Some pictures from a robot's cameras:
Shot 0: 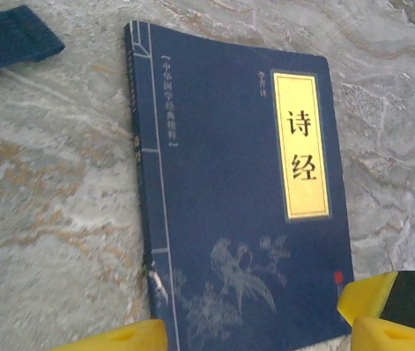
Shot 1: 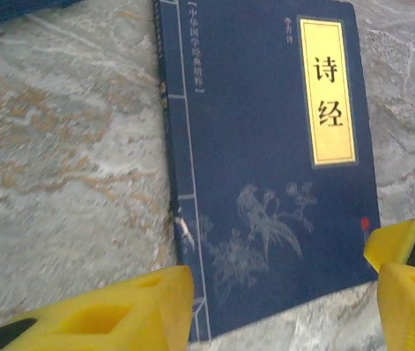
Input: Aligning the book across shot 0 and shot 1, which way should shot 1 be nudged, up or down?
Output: down
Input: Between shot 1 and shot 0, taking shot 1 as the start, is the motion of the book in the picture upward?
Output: no
